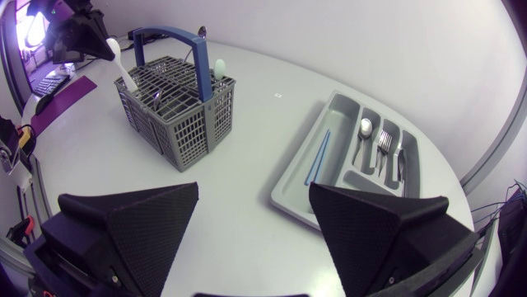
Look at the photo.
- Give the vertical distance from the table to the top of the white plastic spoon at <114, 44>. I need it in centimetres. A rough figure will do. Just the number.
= 22
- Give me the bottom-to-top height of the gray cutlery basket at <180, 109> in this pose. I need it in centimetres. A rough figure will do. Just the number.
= 17
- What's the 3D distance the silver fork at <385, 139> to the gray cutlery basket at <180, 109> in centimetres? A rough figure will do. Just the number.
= 48
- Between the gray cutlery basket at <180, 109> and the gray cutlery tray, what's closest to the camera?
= gray cutlery basket
